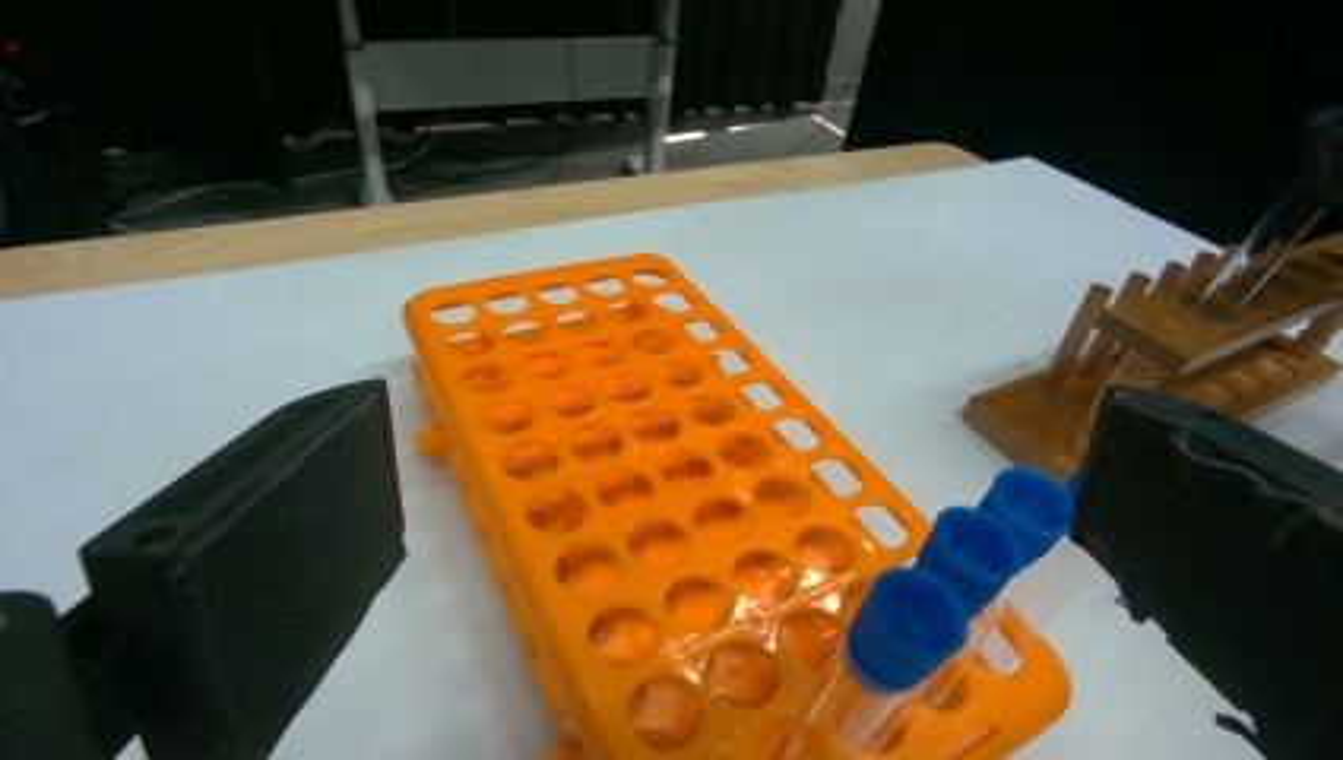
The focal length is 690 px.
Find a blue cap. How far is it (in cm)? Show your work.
Pixel: (907, 631)
Edge pixels: (856, 676), (946, 586)
Size in the image = sqrt((946 - 856)^2 + (676 - 586)^2) = 127 px
Physical size: about 2.2 cm
Depth = focal length * physical size / size in the image = 690 * 2.2 / 127 = 12.0 cm
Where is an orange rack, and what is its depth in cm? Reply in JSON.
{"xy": [692, 524], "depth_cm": 20.7}
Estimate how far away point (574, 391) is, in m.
0.251
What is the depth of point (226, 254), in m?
0.411
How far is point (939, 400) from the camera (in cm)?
34.8
